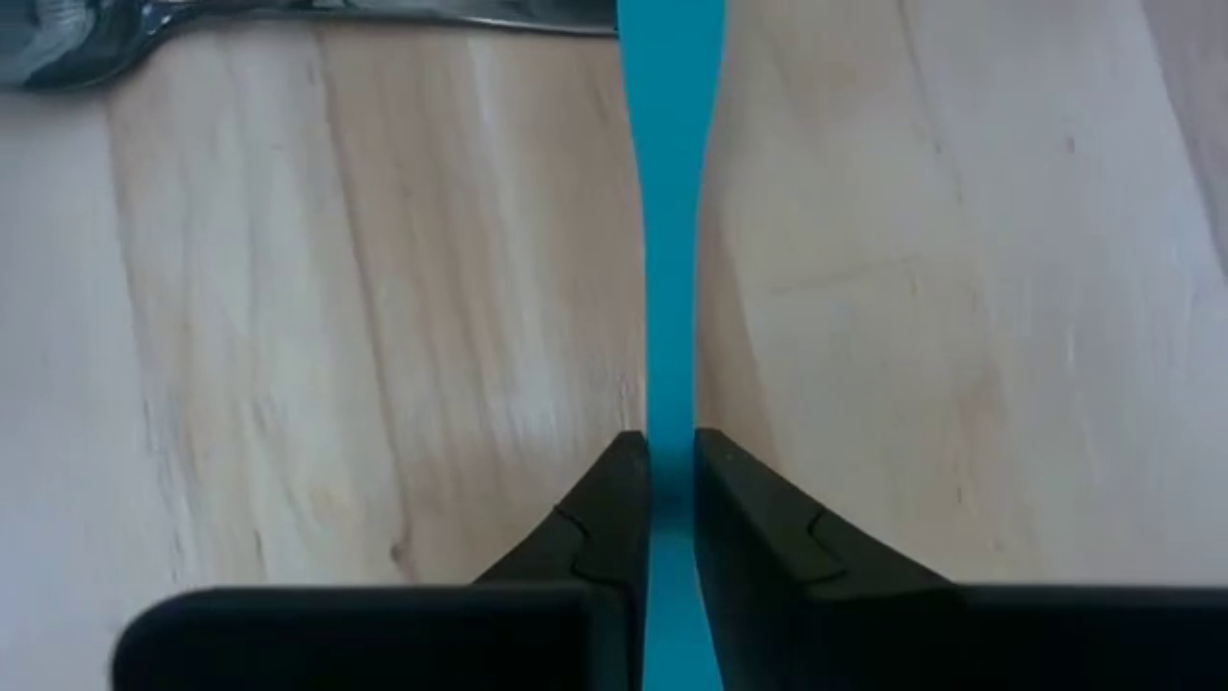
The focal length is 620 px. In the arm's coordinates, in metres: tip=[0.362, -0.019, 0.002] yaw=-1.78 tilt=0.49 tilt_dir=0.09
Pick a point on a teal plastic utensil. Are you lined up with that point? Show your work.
Teal plastic utensil: pixel (670, 229)
Where the gripper would land: (680, 456)
Gap right in the picture ≈ 0.000 m
Gap up in the picture ≈ 0.041 m
Picture right, in the arm's axes = (cos(yaw), sin(yaw)) = (cos(-1.78), sin(-1.78)) = (-0.208, -0.978)
Picture up, in the arm's axes = (-sin(yaw), cos(yaw)) = (0.978, -0.208)
Move = gap right * picture right + gap up * picture up = 0.000 * (-0.208, -0.978) + 0.041 * (0.978, -0.208) = (0.040, -0.009) m
New position = tip + move = (0.362, -0.019) + (0.040, -0.009) = (0.402, -0.028) m
Length of the move = sqrt(0.040^2 + (-0.009)^2) = 0.041 m
Lined up (within 0.02 m)? 0.041 >= 0.02, so no
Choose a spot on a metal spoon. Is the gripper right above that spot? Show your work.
Metal spoon: pixel (79, 39)
Where the gripper would land: (680, 456)
Gap right in the picture ≈ -0.124 m
Gap up in the picture ≈ 0.088 m
Picture right, in the arm's axes = (cos(yaw), sin(yaw)) = (cos(-1.78), sin(-1.78)) = (-0.208, -0.978)
Picture up, in the arm's axes = (-sin(yaw), cos(yaw)) = (0.978, -0.208)
Move = gap right * picture right + gap up * picture up = -0.124 * (-0.208, -0.978) + 0.088 * (0.978, -0.208) = (0.112, 0.103) m
New position = tip + move = (0.362, -0.019) + (0.112, 0.103) = (0.474, 0.084) m
Length of the move = sqrt(0.112^2 + 0.103^2) = 0.152 m
Lined up (within 0.02 m)? 0.152 >= 0.02, so no
